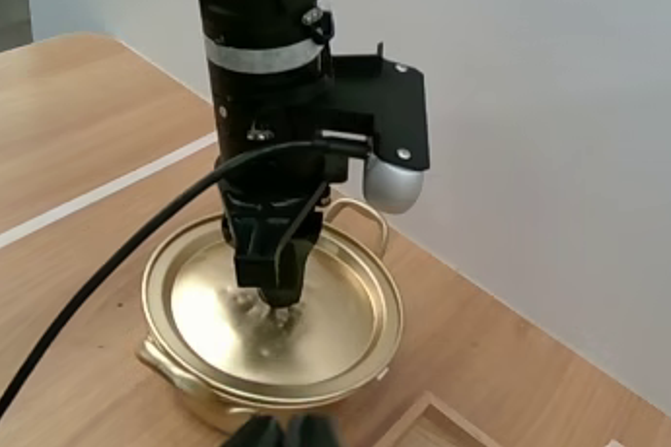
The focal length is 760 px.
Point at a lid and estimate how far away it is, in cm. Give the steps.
Location: (302, 354)
Edge pixels: (145, 304), (401, 323)
Size in the image = sqrt((401 - 145)^2 + (323 - 304)^2) = 257 px
Actual size ≈ 16.4 cm
Depth = focal length * actual size / size in the image = 760 * 16.4 / 257 = 48.5 cm
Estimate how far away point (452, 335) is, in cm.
60.9
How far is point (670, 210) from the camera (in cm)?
52.1
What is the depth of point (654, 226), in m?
0.534
